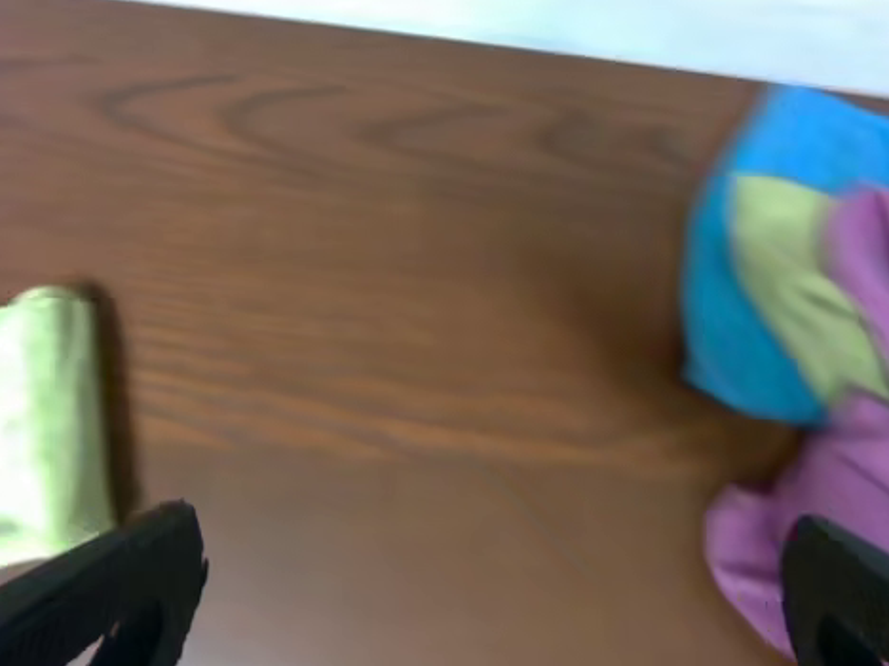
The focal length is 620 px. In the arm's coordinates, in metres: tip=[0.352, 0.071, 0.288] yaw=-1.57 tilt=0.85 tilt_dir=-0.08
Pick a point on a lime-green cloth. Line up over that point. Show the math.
Lime-green cloth: at (808, 310)
Spot straight below the gripper: (443, 591)
Error right in the picture ≈ 0.248 m
Error up in the picture ≈ 0.185 m
Picture right, in the arm's axes = (cos(yaw), sin(yaw)) = (cos(-1.57), sin(-1.57)) = (0.001, -1.000)
Picture up, in the arm's axes = (-sin(yaw), cos(yaw)) = (1.000, 0.001)
Move = error right × picture right + error up × picture up = 0.248 × (0.001, -1.000) + 0.185 × (1.000, 0.001) = (0.185, -0.248) m
Goal = tip + move = (0.352, 0.071) + (0.185, -0.248) = (0.537, -0.177) m
Length of the move = √(0.185² + (-0.248)²) = 0.309 m
Already lined up (within 0.02 m)? 0.309 ≥ 0.02, so no
